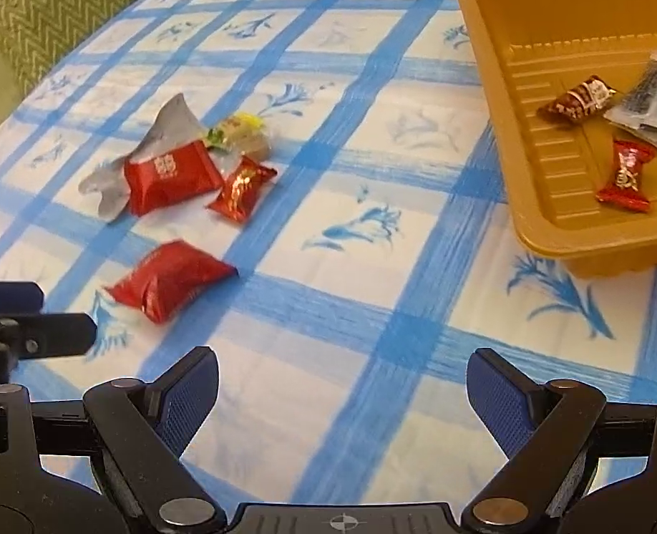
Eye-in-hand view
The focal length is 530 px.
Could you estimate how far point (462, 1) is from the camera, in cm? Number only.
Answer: 31.7
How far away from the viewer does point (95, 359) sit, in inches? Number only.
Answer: 11.8
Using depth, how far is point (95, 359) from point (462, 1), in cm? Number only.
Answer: 32.7
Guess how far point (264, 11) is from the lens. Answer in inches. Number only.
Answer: 21.3
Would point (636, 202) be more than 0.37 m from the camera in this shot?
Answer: no
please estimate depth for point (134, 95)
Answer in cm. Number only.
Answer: 50.2
